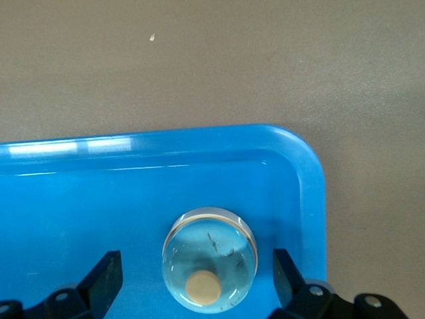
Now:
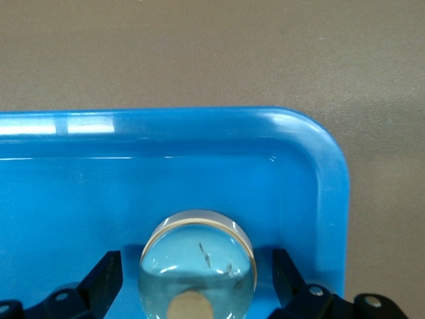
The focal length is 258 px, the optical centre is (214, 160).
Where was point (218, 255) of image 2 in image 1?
[223, 241]
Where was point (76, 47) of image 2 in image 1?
[102, 81]
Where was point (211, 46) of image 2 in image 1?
[210, 74]
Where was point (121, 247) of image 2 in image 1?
[146, 240]
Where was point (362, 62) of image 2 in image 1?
[337, 78]
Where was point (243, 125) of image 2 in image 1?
[237, 140]
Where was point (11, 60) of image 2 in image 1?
[53, 95]
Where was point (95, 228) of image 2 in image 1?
[125, 225]
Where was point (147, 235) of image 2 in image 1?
[167, 229]
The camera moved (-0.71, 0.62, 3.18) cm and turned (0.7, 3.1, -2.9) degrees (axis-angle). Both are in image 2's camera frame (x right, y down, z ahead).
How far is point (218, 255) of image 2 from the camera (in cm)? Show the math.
In image 1: (223, 241)
Lens distortion: small
Without the rotation = (223, 241) rotated by (-0.7, -3.1, 2.9) degrees = (205, 244)
Disparity in x = 205 - 218 = -13 px
Pixels from centre = 205 - 214 = -9 px
Depth = (focal length · move right - pixels from centre · move ahead) / disparity = (258 · (-0.71) - (-9) · 3.18) / (-13) = (-183.18 - (-28.62)) / (-13) = -154.56 / (-13) = 11.9 cm
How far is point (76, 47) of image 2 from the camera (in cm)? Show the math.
In image 1: (102, 81)
Lens distortion: small
Without the rotation = (102, 81) rotated by (-0.7, -3.1, 2.9) degrees = (90, 76)
Disparity in y = 76 - 47 = 29 px
Pixels from centre = 76 - 160 = -84 px
Depth = (focal length · move down - pixels from centre · move ahead) / disparity = (258 · 0.62 - (-84) · 3.18) / 29 = (159.96 - (-267.12)) / 29 = 427.08 / 29 = 14.7 cm
